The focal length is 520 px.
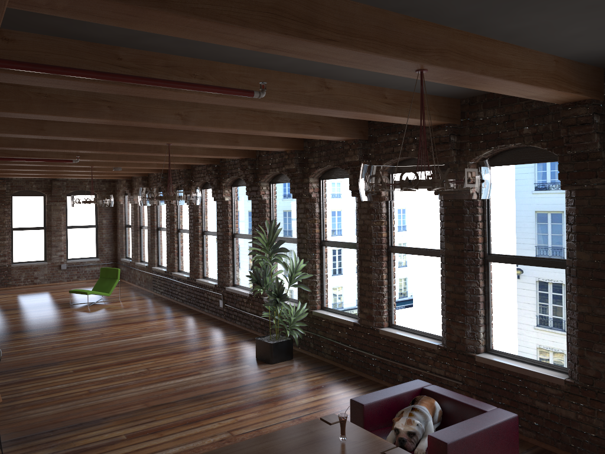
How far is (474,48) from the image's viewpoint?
11.2ft

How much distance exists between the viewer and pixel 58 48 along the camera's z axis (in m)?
3.34

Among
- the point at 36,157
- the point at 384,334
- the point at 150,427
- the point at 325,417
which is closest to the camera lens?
the point at 325,417

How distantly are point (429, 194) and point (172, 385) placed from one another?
511 centimetres

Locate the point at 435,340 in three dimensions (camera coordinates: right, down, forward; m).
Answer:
(1.55, 1.60, 6.09)

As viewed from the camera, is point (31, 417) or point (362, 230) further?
point (362, 230)

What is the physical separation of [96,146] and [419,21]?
5.89 m

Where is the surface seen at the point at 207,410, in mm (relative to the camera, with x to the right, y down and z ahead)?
(-1072, 2332, 5878)

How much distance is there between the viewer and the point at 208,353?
817cm

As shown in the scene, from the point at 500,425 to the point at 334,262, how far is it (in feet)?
12.9

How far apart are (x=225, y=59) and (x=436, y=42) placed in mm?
1568

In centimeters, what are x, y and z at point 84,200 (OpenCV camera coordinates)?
(-420, -5, 1011)

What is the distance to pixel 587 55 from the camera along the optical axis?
395 centimetres

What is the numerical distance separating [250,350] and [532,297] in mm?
4603

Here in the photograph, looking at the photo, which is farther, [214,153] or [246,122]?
[214,153]

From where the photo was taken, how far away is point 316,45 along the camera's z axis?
2729mm

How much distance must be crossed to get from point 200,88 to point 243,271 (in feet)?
23.5

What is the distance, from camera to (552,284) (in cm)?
497

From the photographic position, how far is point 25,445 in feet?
16.7

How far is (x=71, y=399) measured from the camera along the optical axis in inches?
248

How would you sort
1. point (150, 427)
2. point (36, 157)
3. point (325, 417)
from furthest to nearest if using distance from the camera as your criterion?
point (36, 157) > point (150, 427) > point (325, 417)

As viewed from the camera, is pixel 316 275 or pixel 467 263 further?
pixel 316 275

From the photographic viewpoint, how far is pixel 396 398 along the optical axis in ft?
15.2
